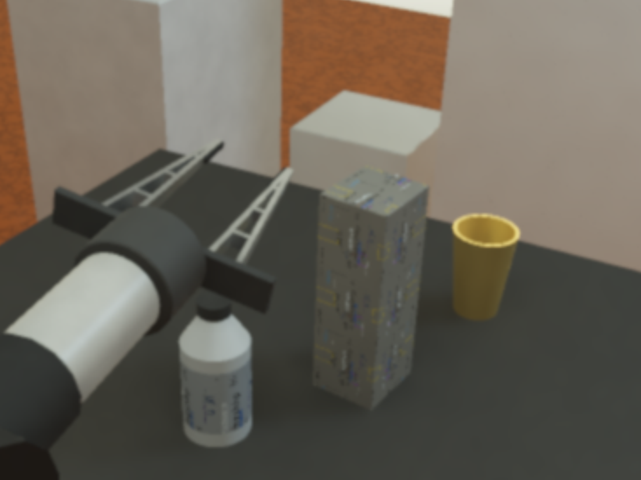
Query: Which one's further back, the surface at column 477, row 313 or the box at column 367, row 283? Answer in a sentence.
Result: I think the surface at column 477, row 313.
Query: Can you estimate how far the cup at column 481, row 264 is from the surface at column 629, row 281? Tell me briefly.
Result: 240 mm or so.
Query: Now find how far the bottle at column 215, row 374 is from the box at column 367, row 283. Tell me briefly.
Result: roughly 156 mm
